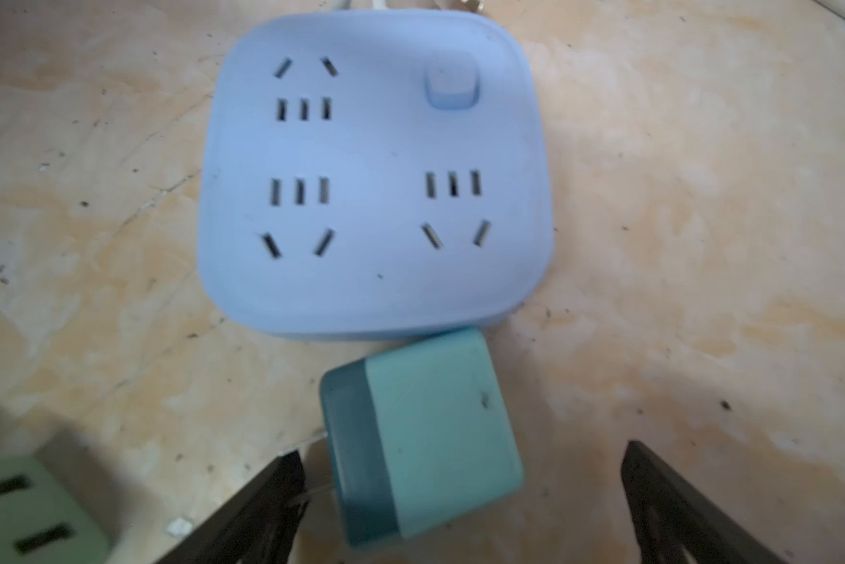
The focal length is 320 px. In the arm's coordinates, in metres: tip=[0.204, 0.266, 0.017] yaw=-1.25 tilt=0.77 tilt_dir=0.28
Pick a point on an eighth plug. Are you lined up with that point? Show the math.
Eighth plug: at (431, 439)
Going straight down, the gripper lands at: (459, 468)
Error right in the picture ≈ -0.008 m
Error up in the picture ≈ 0.010 m
Picture right, in the arm's axes = (cos(yaw), sin(yaw)) = (cos(-1.25), sin(-1.25)) = (0.315, -0.949)
Picture up, in the arm's axes = (-sin(yaw), cos(yaw)) = (0.949, 0.315)
Move = error right × picture right + error up × picture up = -0.008 × (0.315, -0.949) + 0.010 × (0.949, 0.315) = (0.007, 0.011) m
Target = tip + move = (0.204, 0.266) + (0.007, 0.011) = (0.211, 0.277) m
Distance to move = √(0.007² + 0.011²) = 0.013 m
Lined up (within 0.02 m)? 0.013 < 0.02, so yes
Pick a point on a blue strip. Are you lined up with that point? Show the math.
Blue strip: at (371, 175)
Going straight down, the gripper lands at: (459, 468)
Error right in the picture ≈ -0.027 m
Error up in the picture ≈ 0.075 m
Picture right, in the arm's axes = (cos(yaw), sin(yaw)) = (cos(-1.25), sin(-1.25)) = (0.315, -0.949)
Picture up, in the arm's axes = (-sin(yaw), cos(yaw)) = (0.949, 0.315)
Move = error right × picture right + error up × picture up = -0.027 × (0.315, -0.949) + 0.075 × (0.949, 0.315) = (0.063, 0.049) m
Target = tip + move = (0.204, 0.266) + (0.063, 0.049) = (0.267, 0.315) m
Distance to move = √(0.063² + 0.049²) = 0.080 m
Lined up (within 0.02 m)? 0.080 ≥ 0.02, so no
